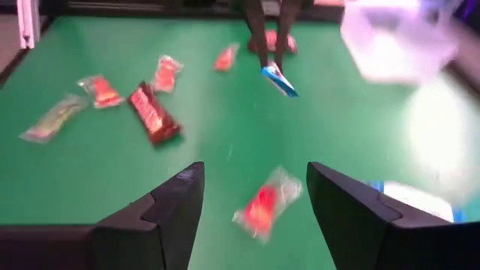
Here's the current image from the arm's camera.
Test item: indicate whether the wrinkled red-brown Payday bar is located left or right of the gripper.

left

How far does the TCP still need to travel forward to reach the level of the wrinkled red-brown Payday bar?

17.5 cm

